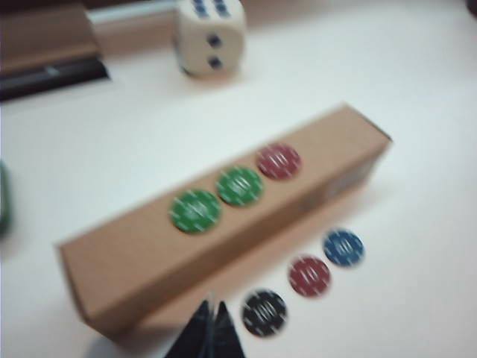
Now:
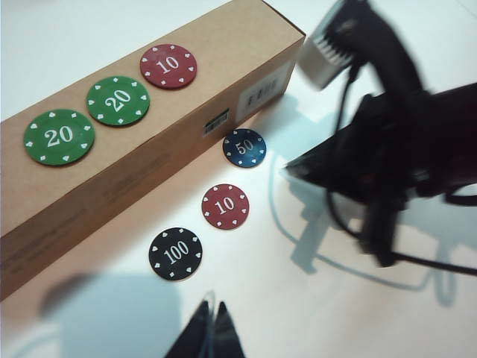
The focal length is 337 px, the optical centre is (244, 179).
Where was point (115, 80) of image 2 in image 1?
[238, 169]
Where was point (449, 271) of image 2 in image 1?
out of view
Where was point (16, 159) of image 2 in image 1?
[166, 224]
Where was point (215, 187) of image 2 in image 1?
[301, 259]
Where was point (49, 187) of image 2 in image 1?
[187, 249]
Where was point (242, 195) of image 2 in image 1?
[326, 270]
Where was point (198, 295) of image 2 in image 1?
[281, 355]
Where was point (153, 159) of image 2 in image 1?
[257, 232]
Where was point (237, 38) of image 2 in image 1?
[334, 139]
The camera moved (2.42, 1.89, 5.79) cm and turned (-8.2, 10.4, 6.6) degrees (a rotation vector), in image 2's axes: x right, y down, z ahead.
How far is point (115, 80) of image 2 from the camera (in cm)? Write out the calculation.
In image 1: (238, 169)
Lens distortion: small
Corrected for the turn = (238, 169) rotated by (8.2, -10.4, -6.6) degrees = (171, 124)
Parallax in x = 171 - 115 = 56 px
Pixels from centre = 171 - 244 = -73 px
Depth = (focal length * move right - pixels from centre * move ahead) / parallax = (337 * 2.42 - (-73) * 5.79) / 56 = (815.54 - (-422.67)) / 56 = 1238.21 / 56 = 22.1 cm
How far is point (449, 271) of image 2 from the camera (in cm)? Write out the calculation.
In image 1: out of view, so can't triangulate
Depth by eye ~ 28.0 cm
